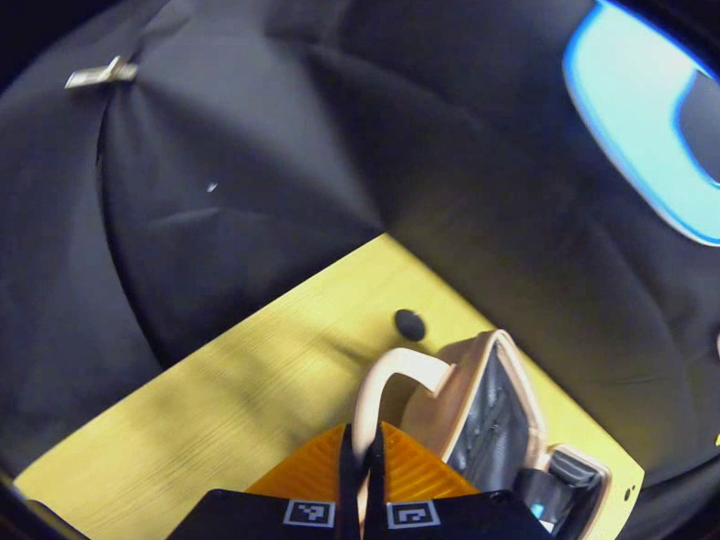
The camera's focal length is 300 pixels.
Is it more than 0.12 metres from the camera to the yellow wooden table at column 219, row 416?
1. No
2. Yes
2
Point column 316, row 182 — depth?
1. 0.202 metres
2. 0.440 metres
2
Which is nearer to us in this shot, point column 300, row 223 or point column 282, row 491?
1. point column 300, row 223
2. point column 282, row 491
2
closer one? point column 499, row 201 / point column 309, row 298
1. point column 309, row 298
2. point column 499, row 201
2
